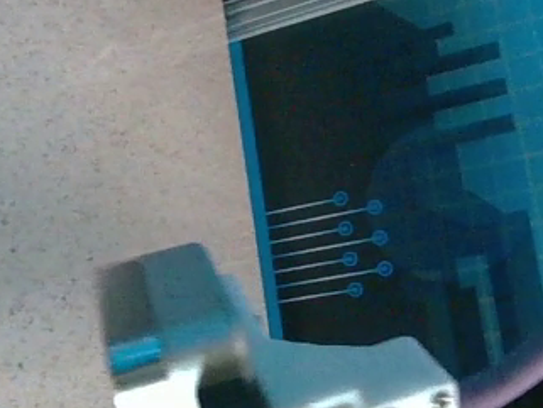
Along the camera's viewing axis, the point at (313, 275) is 79.0cm out.
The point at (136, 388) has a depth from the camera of 10.0cm.
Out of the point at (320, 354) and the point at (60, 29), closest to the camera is the point at (320, 354).
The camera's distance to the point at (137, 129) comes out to 56.0cm.
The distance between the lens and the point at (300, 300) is 79.1cm.
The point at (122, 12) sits 57.4cm from the camera.
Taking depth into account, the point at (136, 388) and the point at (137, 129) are 47.8cm apart.
